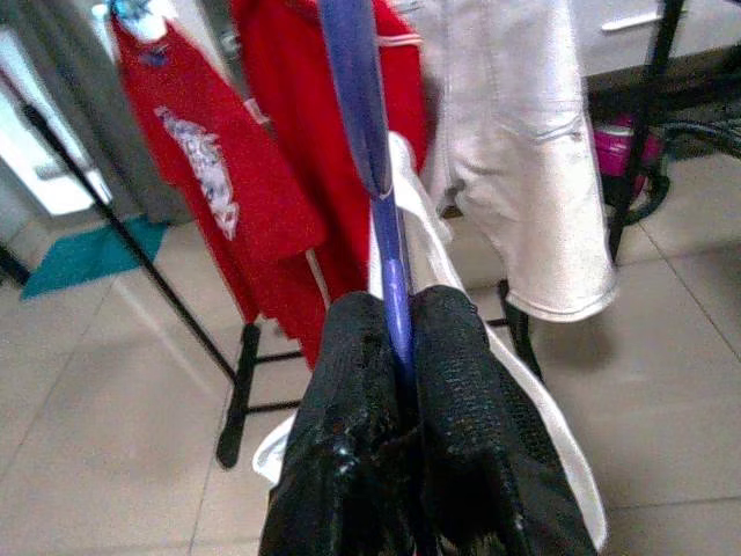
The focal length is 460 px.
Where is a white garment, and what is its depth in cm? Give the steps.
Pixel: (511, 156)
Endpoints: (424, 170), (591, 141)
Size in the image = sqrt((591 - 424)**2 + (170 - 141)**2) = 169 px
Physical size ~ 21.1 cm
Depth = focal length * physical size / size in the image = 460 * 21.1 / 169 = 57.4 cm
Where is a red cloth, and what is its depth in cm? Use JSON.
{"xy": [186, 124], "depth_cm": 61.1}
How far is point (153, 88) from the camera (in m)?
0.617
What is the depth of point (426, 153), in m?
0.604
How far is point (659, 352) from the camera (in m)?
0.906
